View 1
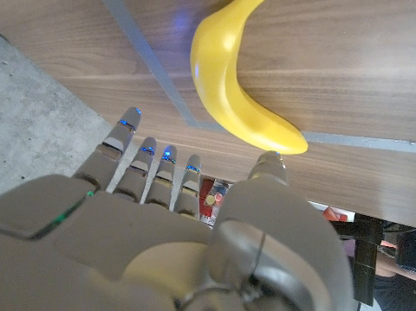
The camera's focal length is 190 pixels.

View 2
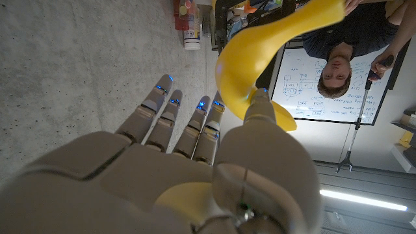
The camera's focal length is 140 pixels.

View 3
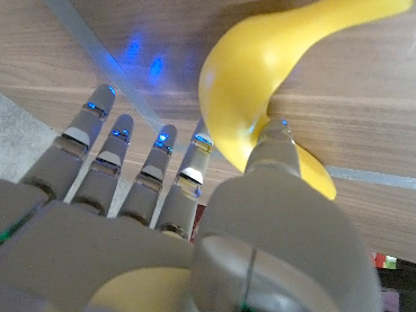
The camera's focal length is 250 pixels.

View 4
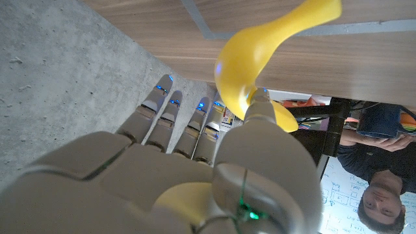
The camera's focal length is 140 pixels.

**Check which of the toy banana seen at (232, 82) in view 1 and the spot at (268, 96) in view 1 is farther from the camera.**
spot at (268, 96) in view 1

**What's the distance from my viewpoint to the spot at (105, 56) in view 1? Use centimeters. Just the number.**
21.0

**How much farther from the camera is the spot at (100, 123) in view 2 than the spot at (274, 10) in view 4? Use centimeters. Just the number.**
26.8

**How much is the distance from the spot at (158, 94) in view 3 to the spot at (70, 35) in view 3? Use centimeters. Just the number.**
6.9

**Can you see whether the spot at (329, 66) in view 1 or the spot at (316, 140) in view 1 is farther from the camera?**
spot at (316, 140) in view 1

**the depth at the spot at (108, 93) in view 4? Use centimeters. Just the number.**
35.8

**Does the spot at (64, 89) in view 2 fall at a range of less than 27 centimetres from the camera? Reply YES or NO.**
NO.

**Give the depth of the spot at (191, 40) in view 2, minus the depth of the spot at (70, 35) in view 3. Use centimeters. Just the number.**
72.4

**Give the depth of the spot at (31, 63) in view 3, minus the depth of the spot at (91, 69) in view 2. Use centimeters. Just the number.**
-21.0

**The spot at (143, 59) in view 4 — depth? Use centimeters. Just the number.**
42.6

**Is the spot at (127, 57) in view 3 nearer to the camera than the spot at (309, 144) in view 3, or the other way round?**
spot at (127, 57) in view 3

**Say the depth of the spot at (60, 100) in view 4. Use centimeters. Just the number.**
28.5

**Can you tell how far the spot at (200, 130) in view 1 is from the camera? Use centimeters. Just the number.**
29.5

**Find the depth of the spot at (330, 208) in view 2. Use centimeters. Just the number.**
146.4

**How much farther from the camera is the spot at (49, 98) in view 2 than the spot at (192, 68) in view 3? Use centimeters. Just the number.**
17.7

